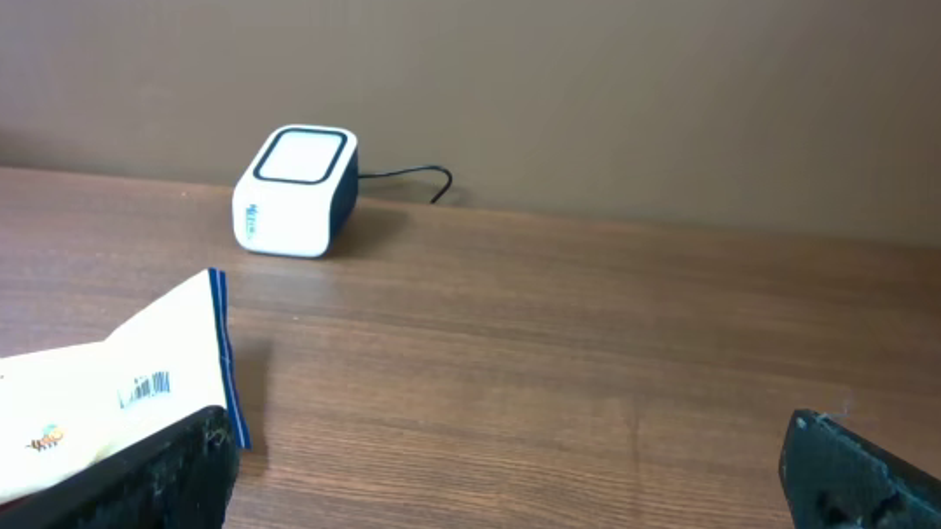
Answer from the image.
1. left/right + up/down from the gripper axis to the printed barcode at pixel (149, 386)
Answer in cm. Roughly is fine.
20 centimetres to the left, 14 centimetres down
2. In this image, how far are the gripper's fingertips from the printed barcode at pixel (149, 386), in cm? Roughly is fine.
Approximately 30 centimetres
